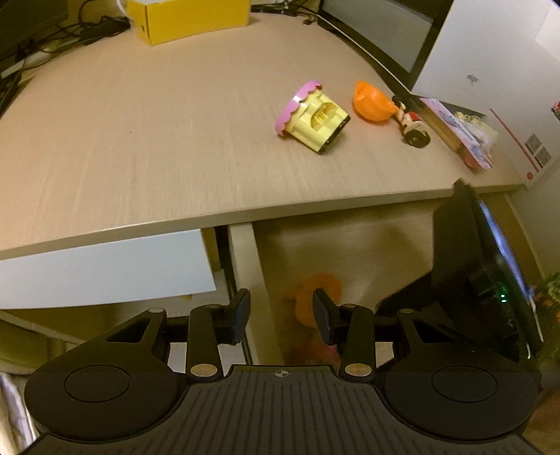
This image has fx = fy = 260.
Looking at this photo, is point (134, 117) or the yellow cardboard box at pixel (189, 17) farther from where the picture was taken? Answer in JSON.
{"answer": "yellow cardboard box at pixel (189, 17)"}
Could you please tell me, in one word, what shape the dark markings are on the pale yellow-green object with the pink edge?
Squares
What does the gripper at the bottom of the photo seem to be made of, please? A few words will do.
Black plastic, it seems
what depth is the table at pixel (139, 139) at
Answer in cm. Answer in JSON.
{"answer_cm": 18.8}
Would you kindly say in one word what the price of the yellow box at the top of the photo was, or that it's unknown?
Unknown
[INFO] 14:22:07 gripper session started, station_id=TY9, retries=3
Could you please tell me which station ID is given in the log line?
The station ID in the log line is TY9.
